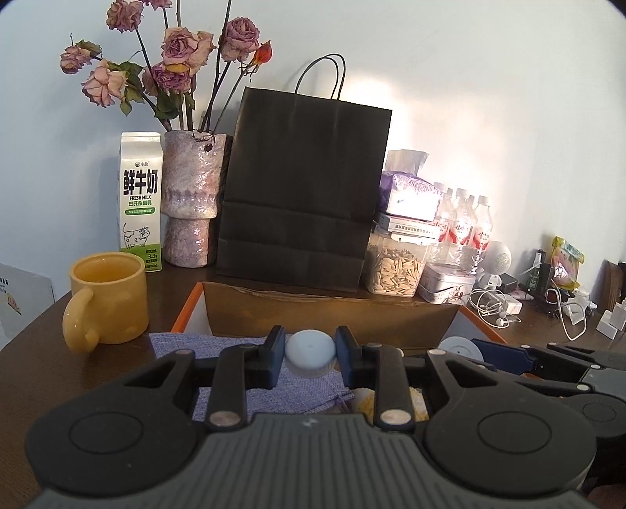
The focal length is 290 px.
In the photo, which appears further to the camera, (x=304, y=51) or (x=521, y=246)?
(x=521, y=246)

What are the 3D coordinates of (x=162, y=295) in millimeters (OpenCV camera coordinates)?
(-216, 50, 386)

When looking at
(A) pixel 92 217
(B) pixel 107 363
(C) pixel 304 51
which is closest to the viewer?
(B) pixel 107 363

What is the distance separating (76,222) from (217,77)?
512 mm

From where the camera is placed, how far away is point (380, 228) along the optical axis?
1.536ft

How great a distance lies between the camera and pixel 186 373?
80 mm

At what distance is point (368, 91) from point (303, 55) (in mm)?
151

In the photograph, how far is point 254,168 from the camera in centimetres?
45.2

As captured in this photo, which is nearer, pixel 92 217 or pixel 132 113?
pixel 132 113

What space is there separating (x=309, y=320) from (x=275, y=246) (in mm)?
200

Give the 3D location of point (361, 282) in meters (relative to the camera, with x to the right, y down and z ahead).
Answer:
(0.097, 0.041, 0.554)

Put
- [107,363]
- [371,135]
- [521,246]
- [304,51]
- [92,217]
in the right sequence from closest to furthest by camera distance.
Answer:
[107,363]
[371,135]
[304,51]
[92,217]
[521,246]

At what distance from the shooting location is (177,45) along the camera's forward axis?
28.1 cm

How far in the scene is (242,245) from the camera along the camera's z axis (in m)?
0.49

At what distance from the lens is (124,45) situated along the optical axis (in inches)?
16.67

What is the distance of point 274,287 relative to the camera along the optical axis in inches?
19.22

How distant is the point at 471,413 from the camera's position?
5.5 cm

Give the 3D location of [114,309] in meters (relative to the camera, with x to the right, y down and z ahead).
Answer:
(-0.202, 0.049, 0.250)

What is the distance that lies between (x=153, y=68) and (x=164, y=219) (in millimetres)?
274

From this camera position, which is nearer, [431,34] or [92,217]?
[431,34]

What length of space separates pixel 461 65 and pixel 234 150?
543 mm

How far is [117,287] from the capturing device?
24.6 cm

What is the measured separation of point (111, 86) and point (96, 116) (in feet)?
0.96
